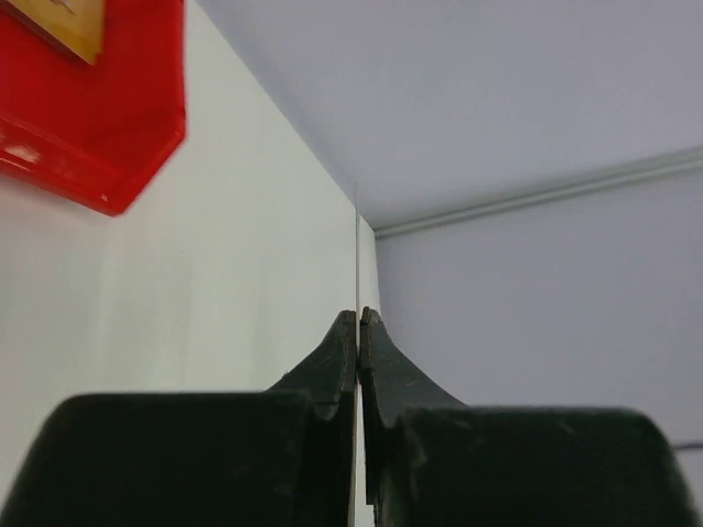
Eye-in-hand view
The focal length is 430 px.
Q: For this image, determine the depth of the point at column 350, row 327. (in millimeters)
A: 122
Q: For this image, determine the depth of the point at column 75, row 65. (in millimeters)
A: 278
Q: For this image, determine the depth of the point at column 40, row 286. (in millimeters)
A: 237
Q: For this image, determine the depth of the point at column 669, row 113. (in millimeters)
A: 706
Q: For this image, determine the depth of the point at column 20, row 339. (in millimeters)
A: 221
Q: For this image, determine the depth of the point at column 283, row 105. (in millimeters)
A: 621
